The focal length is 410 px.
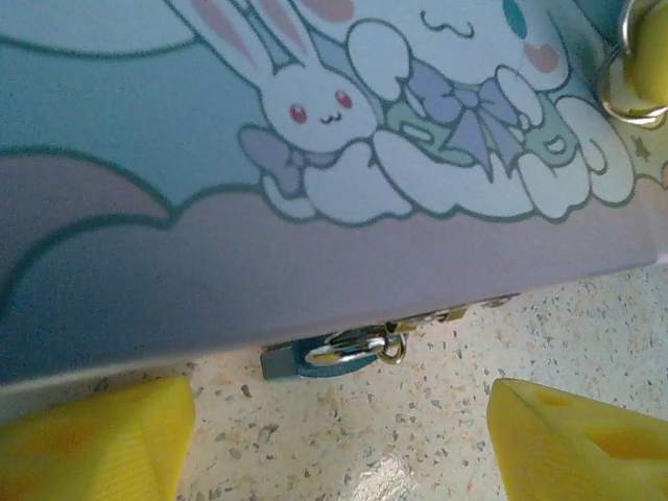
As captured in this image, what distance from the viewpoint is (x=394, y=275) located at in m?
0.04

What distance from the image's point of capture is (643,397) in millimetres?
183

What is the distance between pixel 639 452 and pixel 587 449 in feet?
0.05

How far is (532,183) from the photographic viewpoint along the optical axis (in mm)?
60

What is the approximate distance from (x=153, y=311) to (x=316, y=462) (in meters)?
0.09

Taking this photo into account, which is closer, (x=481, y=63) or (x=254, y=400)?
(x=481, y=63)

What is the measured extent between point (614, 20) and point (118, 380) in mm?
137

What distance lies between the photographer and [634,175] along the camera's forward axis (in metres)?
0.07

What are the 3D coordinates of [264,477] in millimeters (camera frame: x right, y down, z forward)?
(-18, 57, 102)

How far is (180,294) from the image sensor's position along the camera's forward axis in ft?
0.11

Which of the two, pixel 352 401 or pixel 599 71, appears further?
pixel 352 401

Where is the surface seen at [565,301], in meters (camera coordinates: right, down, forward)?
(0.100, 0.022, 0.175)

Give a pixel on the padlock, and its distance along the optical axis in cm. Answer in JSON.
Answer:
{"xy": [312, 358], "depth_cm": 8.5}

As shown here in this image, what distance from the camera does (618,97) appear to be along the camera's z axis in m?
0.07

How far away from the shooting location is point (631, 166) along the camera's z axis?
75 mm

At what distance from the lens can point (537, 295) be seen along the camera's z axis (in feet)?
0.55

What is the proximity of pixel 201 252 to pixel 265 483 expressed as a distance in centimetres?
8.9

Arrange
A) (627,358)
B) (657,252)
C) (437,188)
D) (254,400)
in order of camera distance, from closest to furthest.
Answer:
(437,188) < (657,252) < (254,400) < (627,358)
